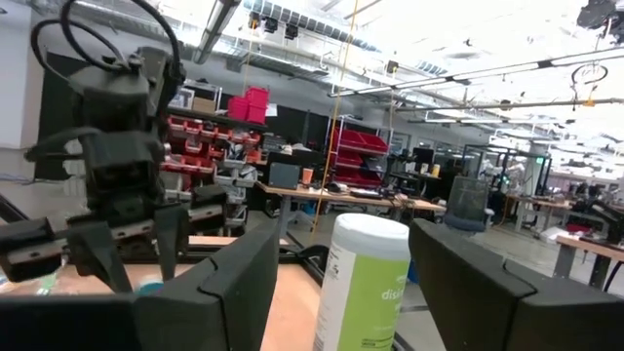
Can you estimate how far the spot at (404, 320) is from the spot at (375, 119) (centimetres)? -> 400.7
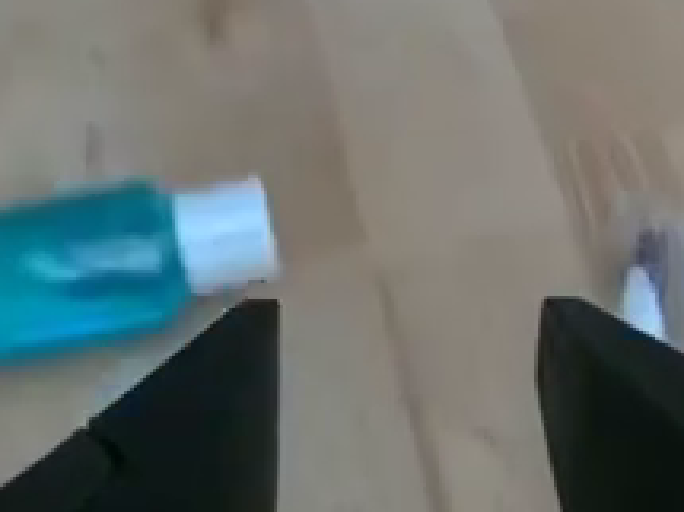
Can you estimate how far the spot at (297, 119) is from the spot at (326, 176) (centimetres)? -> 1.8
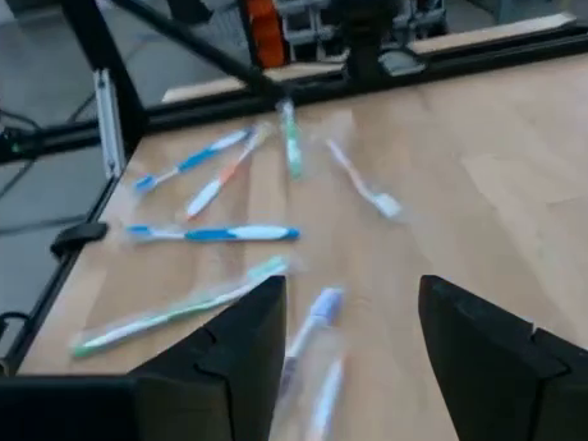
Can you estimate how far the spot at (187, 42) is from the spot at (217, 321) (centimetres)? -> 58.1
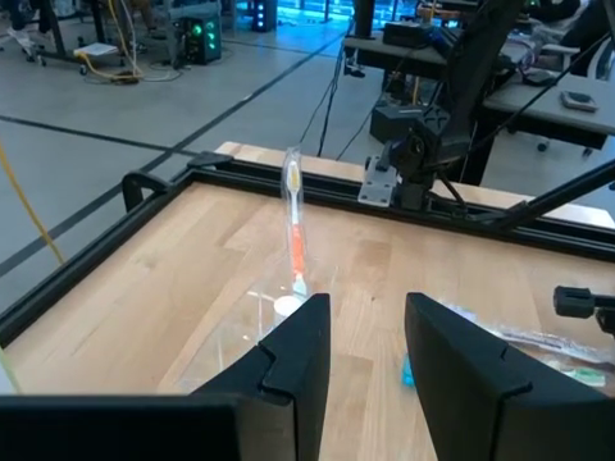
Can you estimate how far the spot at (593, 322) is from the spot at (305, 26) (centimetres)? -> 622.9
